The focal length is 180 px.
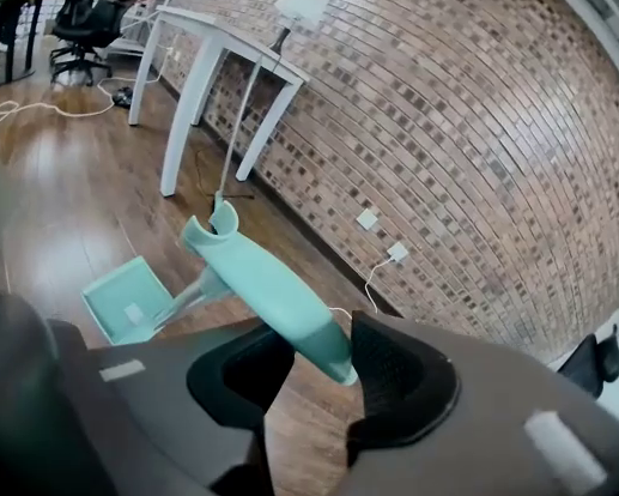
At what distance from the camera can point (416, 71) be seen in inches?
21.00

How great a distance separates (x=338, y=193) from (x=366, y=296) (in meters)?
0.722

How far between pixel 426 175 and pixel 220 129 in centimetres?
144.4

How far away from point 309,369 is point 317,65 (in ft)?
4.912

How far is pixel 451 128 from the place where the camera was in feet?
1.950

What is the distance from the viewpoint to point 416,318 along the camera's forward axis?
112.3cm

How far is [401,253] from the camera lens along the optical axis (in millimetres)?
977

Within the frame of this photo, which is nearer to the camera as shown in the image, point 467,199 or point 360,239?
point 467,199

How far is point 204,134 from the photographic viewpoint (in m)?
1.200

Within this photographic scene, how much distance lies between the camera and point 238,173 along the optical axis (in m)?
1.111

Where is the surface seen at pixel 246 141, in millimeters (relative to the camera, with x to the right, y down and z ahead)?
(-452, -724, 1098)

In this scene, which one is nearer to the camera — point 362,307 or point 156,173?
point 156,173

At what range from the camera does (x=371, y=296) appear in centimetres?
119.1

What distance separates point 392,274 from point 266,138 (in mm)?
1145

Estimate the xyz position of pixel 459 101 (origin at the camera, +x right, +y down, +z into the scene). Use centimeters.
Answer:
(69.3, -66.3, 51.7)

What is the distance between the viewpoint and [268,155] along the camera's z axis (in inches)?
41.98

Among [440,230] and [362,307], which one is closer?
[440,230]
